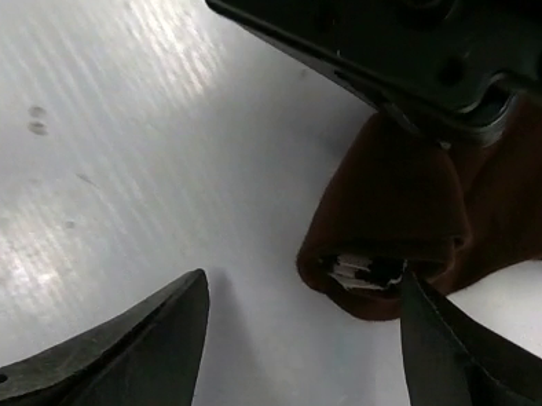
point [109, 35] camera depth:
176 millimeters.
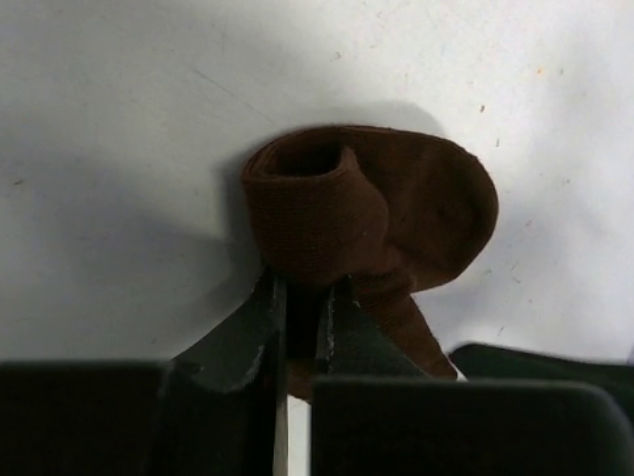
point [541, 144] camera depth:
260 millimeters.
